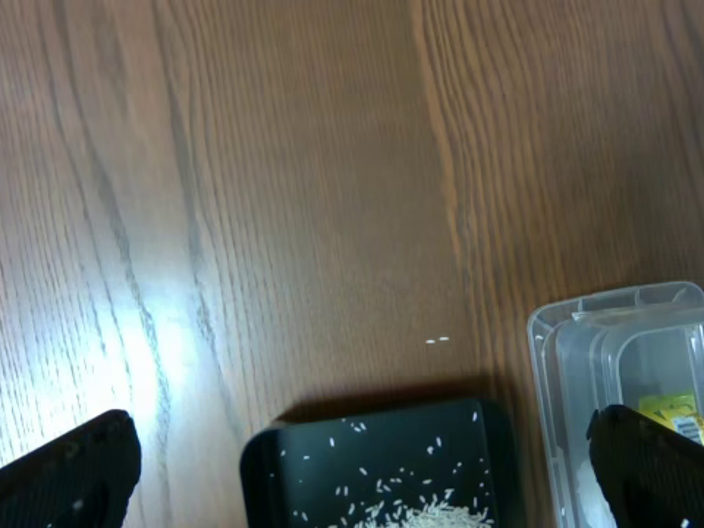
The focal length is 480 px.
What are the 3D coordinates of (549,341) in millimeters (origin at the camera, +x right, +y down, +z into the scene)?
(153, 59, 364)

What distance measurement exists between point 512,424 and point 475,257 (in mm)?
132

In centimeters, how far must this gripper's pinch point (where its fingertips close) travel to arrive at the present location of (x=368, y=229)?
27.5

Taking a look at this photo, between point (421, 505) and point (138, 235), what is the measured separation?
0.296 meters

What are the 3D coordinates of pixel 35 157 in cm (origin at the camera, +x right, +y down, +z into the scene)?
(-23.7, -8.0, 35.8)

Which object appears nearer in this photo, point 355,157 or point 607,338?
point 607,338

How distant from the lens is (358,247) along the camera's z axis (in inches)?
14.30

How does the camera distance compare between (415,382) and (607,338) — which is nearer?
(607,338)

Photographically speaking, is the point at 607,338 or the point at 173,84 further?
the point at 173,84

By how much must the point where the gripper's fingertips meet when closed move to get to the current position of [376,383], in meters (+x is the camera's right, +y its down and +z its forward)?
(0.018, 0.057, 0.267)

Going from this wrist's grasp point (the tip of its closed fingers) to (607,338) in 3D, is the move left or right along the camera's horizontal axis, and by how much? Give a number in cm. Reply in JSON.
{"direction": "right", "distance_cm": 15.3}

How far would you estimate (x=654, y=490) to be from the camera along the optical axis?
7.5cm

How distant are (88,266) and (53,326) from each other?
0.052 m

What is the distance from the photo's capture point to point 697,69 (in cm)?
37.2

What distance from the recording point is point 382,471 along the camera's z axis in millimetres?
359

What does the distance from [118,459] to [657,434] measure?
0.311ft

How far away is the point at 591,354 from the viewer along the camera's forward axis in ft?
0.987

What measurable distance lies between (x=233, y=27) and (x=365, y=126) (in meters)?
0.126

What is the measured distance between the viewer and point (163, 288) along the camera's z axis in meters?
0.359

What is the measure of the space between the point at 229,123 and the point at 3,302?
0.704 feet

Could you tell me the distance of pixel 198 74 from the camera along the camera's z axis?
0.362 m

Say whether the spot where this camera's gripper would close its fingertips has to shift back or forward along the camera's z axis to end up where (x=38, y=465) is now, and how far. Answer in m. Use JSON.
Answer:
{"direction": "back", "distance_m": 0.025}

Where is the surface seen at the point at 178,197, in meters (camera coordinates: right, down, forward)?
(-0.131, -0.050, 0.361)

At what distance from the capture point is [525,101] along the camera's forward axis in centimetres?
36.8

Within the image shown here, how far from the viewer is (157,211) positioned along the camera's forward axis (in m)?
0.360
